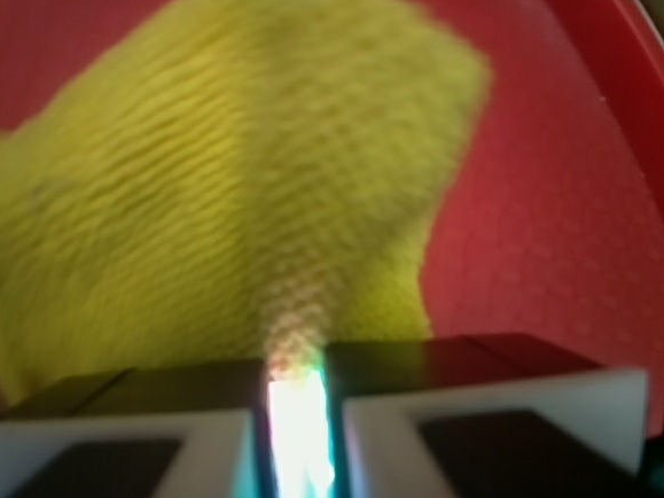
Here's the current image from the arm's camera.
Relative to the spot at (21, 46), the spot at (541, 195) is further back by 2.6 centimeters.
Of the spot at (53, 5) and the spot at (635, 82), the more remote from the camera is the spot at (635, 82).
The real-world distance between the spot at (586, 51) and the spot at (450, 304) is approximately 7.2 centimeters.
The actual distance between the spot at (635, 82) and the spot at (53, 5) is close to 13.5 centimeters.
